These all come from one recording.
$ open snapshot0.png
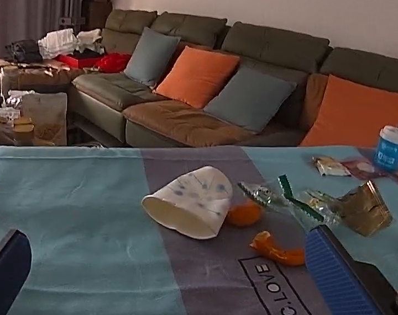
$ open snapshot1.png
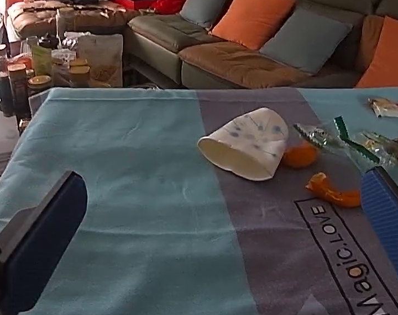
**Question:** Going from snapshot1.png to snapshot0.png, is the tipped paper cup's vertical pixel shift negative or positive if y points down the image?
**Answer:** positive

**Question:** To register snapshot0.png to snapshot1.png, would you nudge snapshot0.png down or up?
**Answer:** up

